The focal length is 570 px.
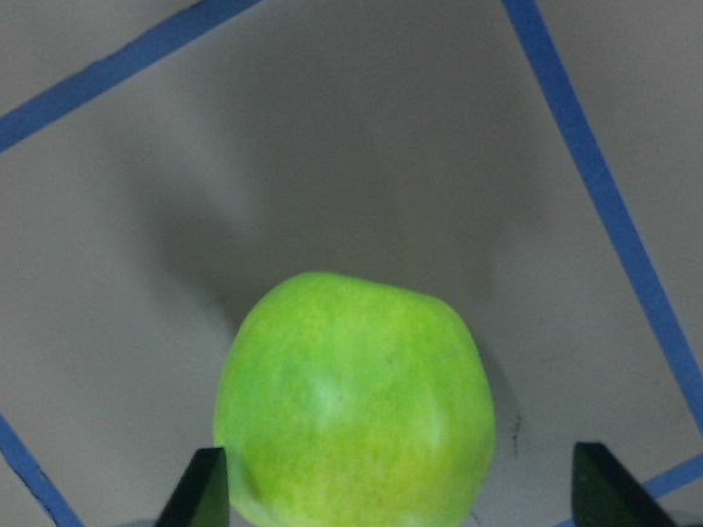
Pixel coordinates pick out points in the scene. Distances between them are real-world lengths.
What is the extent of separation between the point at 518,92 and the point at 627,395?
0.124 metres

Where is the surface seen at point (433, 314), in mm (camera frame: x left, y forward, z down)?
(-23, 159, 14)

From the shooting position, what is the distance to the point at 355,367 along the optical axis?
0.470ft

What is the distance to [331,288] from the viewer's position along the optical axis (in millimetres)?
158

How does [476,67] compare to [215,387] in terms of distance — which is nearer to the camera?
[476,67]

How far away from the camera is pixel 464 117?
0.193 metres

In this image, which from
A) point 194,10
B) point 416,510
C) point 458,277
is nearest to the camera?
point 416,510

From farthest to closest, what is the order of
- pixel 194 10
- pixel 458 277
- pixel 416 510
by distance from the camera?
1. pixel 458 277
2. pixel 194 10
3. pixel 416 510

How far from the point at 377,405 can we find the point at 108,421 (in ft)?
0.404

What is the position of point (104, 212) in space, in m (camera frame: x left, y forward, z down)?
(0.085, 0.196, -0.018)

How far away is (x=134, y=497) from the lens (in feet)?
0.721

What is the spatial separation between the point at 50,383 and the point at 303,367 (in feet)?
0.387

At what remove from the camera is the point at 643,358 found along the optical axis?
0.709ft

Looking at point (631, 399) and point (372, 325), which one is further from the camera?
point (631, 399)

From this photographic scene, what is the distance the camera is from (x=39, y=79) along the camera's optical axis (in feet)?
0.607

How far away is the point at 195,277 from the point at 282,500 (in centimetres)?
8.8

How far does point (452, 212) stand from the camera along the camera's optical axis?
200 millimetres

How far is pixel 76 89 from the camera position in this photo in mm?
186

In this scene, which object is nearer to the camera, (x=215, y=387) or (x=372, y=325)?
(x=372, y=325)

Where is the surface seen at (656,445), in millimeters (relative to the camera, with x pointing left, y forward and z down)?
(-121, 225, 72)

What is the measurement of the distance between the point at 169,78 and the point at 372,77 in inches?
2.66

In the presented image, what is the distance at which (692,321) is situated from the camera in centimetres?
21.4

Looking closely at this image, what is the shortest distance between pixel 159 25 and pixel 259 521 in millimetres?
155
